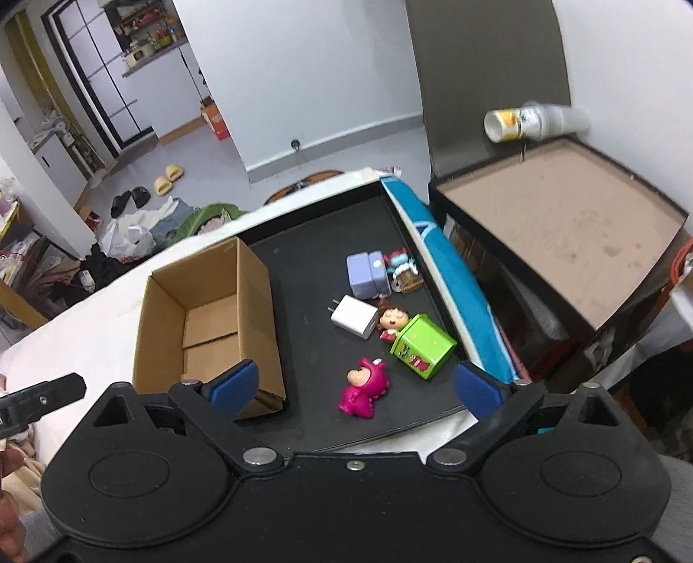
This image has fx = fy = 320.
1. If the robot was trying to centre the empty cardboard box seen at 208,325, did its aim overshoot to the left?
No.
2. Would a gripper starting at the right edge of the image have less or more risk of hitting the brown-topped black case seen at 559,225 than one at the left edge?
More.
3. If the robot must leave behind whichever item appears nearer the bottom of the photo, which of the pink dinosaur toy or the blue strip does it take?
The blue strip.
